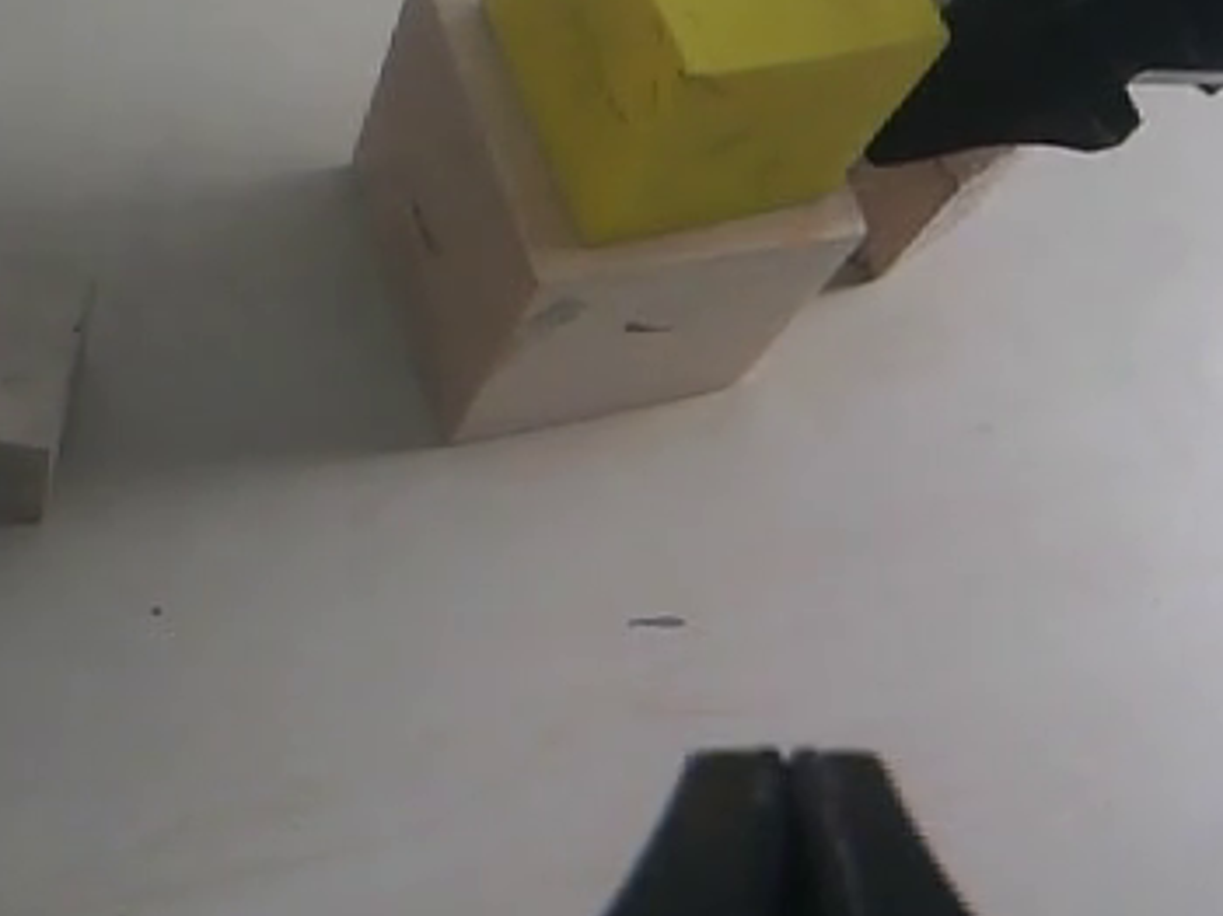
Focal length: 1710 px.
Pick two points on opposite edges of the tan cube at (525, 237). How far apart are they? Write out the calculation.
True size ≈ 10.7 cm
Endpoints: (363, 131), (741, 377)
Size in the image = √((741 - 363)² + (377 - 131)²) = 451 px
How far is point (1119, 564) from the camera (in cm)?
46.6
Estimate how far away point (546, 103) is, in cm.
34.1
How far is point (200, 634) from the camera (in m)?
0.362
